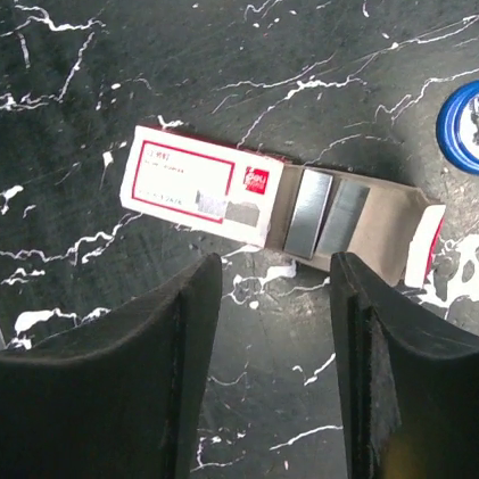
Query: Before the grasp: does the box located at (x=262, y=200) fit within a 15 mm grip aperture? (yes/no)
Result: No.
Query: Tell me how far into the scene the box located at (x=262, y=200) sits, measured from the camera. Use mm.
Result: 183
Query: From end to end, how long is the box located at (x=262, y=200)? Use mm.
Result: 132
